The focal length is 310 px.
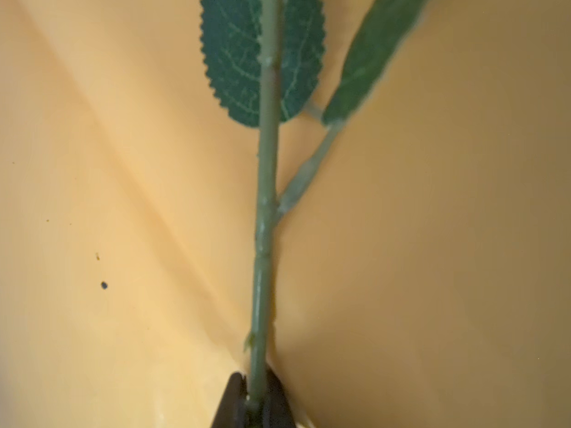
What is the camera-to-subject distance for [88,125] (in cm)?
11.0

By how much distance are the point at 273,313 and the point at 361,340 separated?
24 millimetres

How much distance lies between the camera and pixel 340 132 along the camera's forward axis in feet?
0.254

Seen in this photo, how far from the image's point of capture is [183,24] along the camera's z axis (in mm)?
84

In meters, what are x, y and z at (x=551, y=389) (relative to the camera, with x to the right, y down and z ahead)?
(0.056, 0.035, 0.073)

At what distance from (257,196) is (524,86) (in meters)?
0.062

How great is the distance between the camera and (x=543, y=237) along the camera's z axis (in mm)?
70

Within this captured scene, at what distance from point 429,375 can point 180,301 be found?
3.00 inches

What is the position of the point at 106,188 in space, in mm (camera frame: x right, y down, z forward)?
(-68, -9, 110)

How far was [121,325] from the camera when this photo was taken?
4.60 inches

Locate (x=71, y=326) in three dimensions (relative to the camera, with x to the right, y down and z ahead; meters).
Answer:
(-0.097, 0.048, 0.129)

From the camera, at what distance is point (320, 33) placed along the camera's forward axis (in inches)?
2.87

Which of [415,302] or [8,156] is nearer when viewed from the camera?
[415,302]

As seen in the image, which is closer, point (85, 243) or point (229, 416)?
point (229, 416)

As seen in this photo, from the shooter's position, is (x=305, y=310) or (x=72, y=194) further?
(x=72, y=194)

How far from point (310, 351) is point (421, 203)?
0.153ft

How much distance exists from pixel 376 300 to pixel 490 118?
0.149 ft

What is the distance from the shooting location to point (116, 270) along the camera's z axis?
0.114m

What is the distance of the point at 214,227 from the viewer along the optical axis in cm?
9.4

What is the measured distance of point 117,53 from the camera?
9.6 cm

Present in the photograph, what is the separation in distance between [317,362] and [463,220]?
5.0cm
